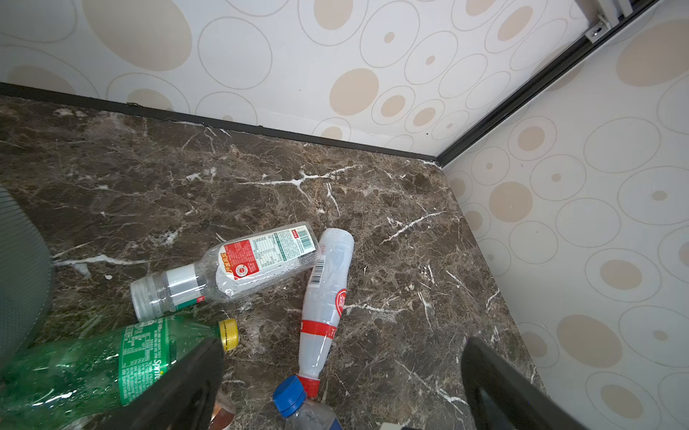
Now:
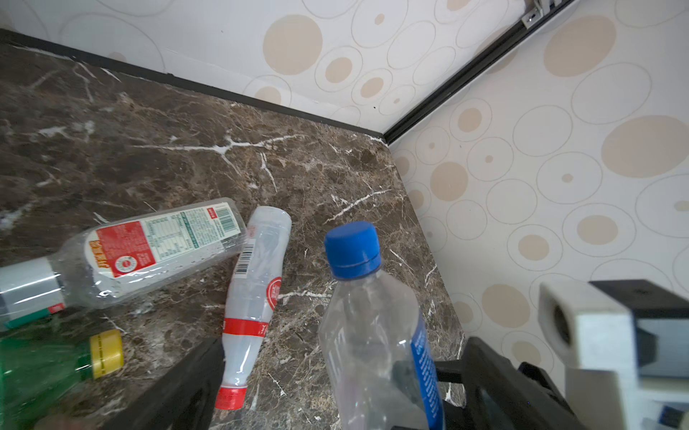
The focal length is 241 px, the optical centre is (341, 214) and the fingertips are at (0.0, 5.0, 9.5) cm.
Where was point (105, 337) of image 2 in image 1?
[227, 322]
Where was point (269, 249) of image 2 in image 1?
[336, 265]
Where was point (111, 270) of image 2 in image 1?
[233, 274]
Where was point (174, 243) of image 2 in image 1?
[270, 256]
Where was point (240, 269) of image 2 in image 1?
[314, 280]
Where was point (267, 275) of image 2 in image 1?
[335, 286]
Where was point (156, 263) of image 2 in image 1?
[259, 270]
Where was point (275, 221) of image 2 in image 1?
[341, 241]
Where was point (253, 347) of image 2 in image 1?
[325, 346]
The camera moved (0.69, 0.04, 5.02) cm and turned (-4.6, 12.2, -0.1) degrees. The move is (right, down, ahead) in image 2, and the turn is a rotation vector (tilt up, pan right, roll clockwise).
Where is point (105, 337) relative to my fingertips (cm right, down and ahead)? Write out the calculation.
Same point in image 1: (227, 322)
Lens distortion: small
With the camera's turn undone = (227, 322) rotated by (4.6, -12.2, 0.1) degrees = (161, 312)
Parallax in x = 161 - 105 = 56 px
Pixels from centre = 161 - 341 = -180 px
Depth = (focal length * move right - pixels from centre * move ahead) / parallax = (241 * 0.69 - (-180) * 5.02) / 56 = (166.29 - (-903.6)) / 56 = 1069.89 / 56 = 19.1 cm
Right of the camera ~ -18.7 cm
Down from the camera ~ 9.1 cm
From the fingertips = (right, down, depth) - fingertips = (-18.7, 9.1, 19.1) - (0.0, 5.0, 9.5) = (-18.7, 4.1, 9.6) cm
Is that point where the fingertips would close? no
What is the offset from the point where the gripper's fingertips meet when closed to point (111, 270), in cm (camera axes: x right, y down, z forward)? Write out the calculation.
Same point in image 1: (233, 274)
Lens distortion: small
With the camera's turn undone = (233, 274) rotated by (4.6, -12.2, 0.1) degrees = (166, 260)
Parallax in x = 166 - 111 = 55 px
Pixels from centre = 166 - 341 = -175 px
Depth = (focal length * move right - pixels from centre * move ahead) / parallax = (241 * 0.69 - (-175) * 5.02) / 55 = (166.29 - (-878.5)) / 55 = 1044.79 / 55 = 19.0 cm
Right of the camera ~ -18.2 cm
Down from the camera ~ 4.1 cm
From the fingertips = (right, down, depth) - fingertips = (-18.2, 4.1, 19.0) - (0.0, 5.0, 9.5) = (-18.2, -0.9, 9.5) cm
Is that point where the fingertips would close? no
